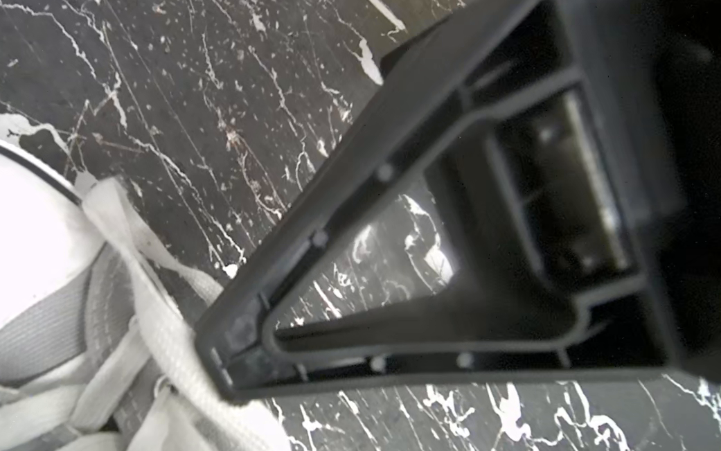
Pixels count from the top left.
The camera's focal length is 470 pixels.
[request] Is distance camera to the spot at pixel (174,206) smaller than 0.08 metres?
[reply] No.
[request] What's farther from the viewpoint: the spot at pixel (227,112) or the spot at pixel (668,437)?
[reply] spot at pixel (668,437)
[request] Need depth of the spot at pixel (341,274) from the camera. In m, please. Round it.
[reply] 0.21
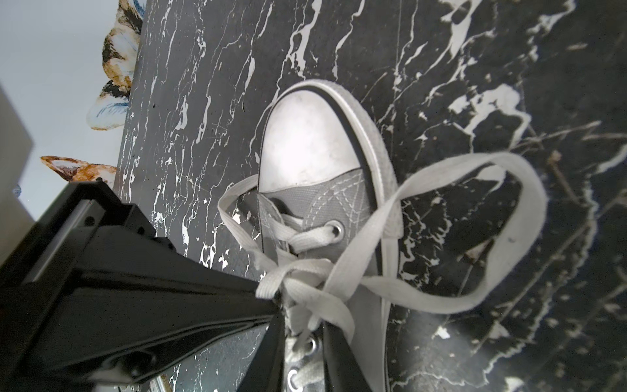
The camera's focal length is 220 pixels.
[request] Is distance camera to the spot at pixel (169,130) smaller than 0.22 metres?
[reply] No.
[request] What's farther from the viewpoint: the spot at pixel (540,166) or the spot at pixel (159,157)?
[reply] spot at pixel (159,157)
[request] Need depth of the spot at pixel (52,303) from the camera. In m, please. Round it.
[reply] 0.07
